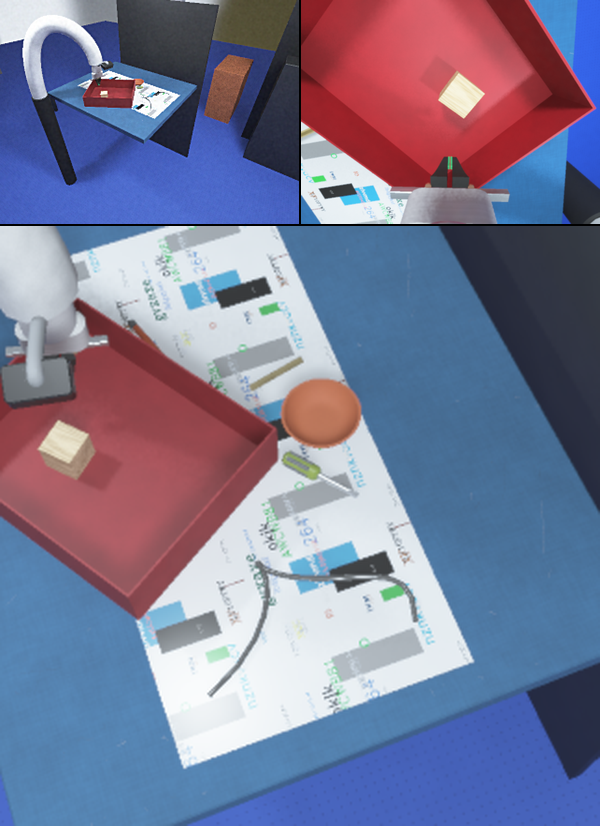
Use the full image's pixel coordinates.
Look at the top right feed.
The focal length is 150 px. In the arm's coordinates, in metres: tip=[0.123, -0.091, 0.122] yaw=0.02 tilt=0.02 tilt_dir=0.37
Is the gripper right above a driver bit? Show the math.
Driver bit: at (306, 132)
Spot straight below the gripper: (449, 135)
Gap right in the image ≈ -0.201 m
Gap up in the image ≈ 0.006 m
Image right, in the arm's axes = (cos(yaw), sin(yaw)) = (cos(0.02), sin(0.02)) = (1.000, 0.020)
Image up, in the arm's axes = (-sin(yaw), cos(yaw)) = (-0.020, 1.000)
Move = gap right · image right + gap up · image up = -0.201 · (1.000, 0.020) + 0.006 · (-0.020, 1.000) = (-0.201, 0.002) m
Goal = tip + move = (0.123, -0.091) + (-0.201, 0.002) = (-0.078, -0.089) m
Length of the move = √((-0.201)² + 0.002²) = 0.201 m
Lined up (within 0.02 m)? 0.201 ≥ 0.02, so no
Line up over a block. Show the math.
Block: at (460, 95)
Spot straight below the gripper: (449, 135)
Gap right in the image ≈ 0.011 m
Gap up in the image ≈ 0.070 m
Image right, in the arm's axes = (cos(yaw), sin(yaw)) = (cos(0.02), sin(0.02)) = (1.000, 0.020)
Image up, in the arm's axes = (-sin(yaw), cos(yaw)) = (-0.020, 1.000)
Move = gap right · image right + gap up · image up = 0.011 · (1.000, 0.020) + 0.070 · (-0.020, 1.000) = (0.010, 0.070) m
Goal = tip + move = (0.123, -0.091) + (0.010, 0.070) = (0.133, -0.021) m
Length of the move = √(0.010² + 0.070²) = 0.071 m
Lined up already (within 0.02 m)? 0.071 ≥ 0.02, so no
